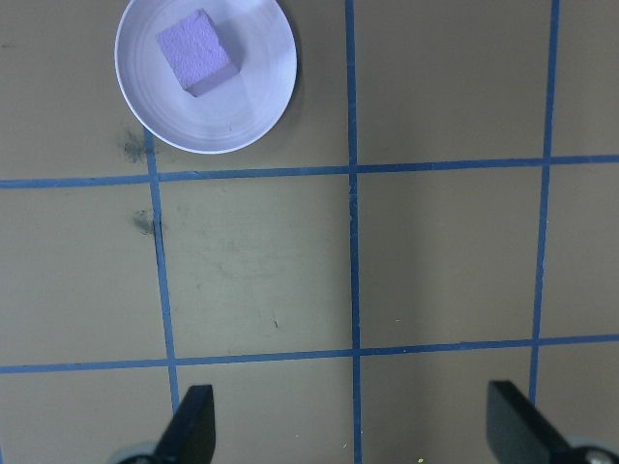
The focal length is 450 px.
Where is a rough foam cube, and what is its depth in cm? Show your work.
Position in the image: (200, 63)
Opposite edges: (179, 22), (215, 86)
Apparent size = sqrt((215 - 179)^2 + (86 - 22)^2) = 73 px
Physical size ≈ 7.3 cm
Depth = focal length * physical size / apparent size = 450 * 7.3 / 73 = 45.0 cm
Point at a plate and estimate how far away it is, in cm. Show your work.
Position in the image: (224, 120)
Opposite edges: (117, 76), (295, 76)
Apparent size = 295 - 117 = 178 px
Physical size ≈ 19.6 cm
Depth = focal length * physical size / apparent size = 450 * 19.6 / 178 = 49.6 cm
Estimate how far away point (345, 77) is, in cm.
52.3
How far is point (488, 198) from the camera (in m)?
0.555
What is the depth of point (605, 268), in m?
0.578
